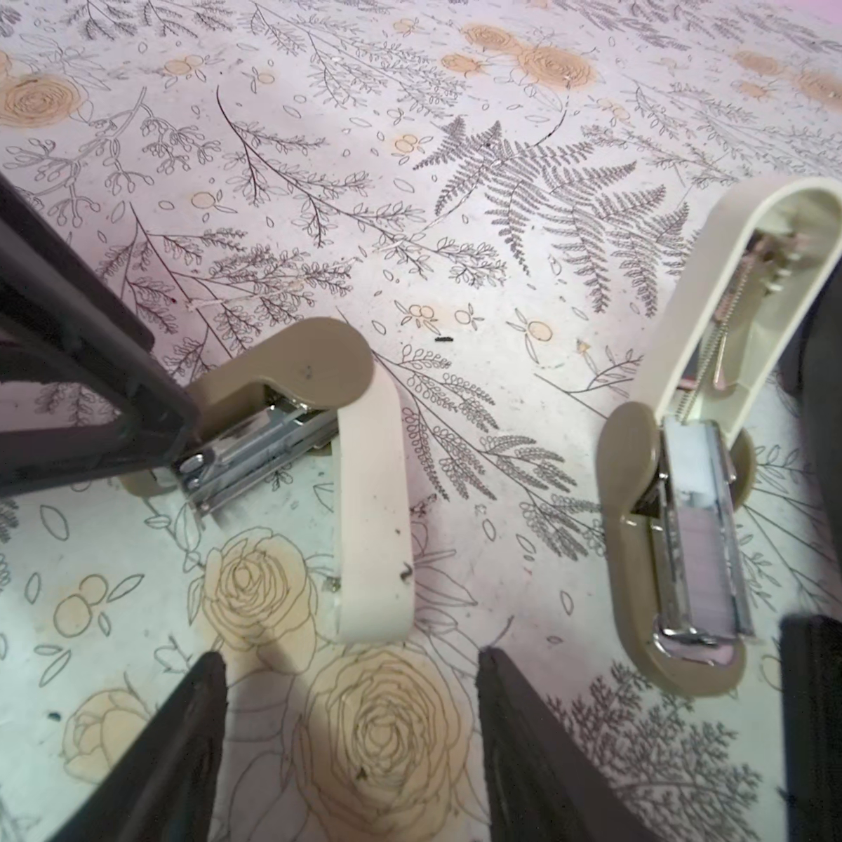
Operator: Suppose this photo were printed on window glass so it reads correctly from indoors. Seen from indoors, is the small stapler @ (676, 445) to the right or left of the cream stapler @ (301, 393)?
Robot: right
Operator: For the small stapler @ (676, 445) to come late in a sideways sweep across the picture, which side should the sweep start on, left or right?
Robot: left
